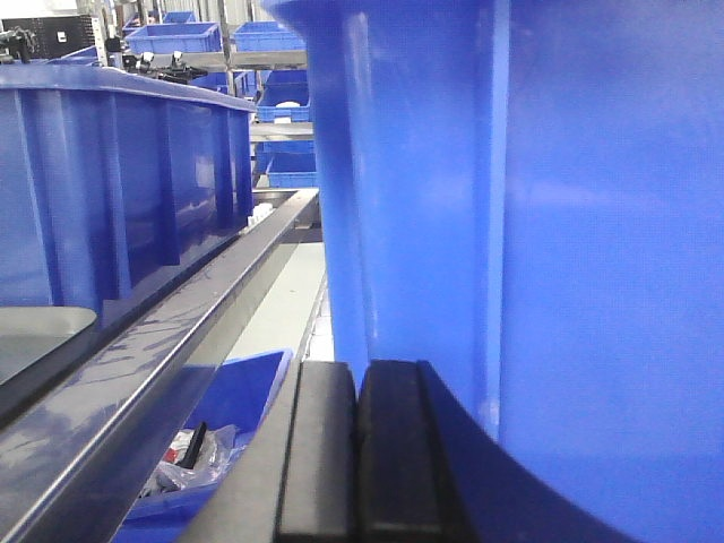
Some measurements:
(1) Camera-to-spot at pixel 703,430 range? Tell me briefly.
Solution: The spot at pixel 703,430 sits about 18.9 cm away.
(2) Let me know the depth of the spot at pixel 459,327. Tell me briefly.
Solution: The spot at pixel 459,327 sits about 18.5 cm away.
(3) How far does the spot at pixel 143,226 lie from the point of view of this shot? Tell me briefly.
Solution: Its depth is about 44.6 cm.
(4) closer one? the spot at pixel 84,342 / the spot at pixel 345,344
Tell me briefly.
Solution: The spot at pixel 345,344, by the look of it.
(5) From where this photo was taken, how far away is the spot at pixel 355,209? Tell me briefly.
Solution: Around 18.5 cm.
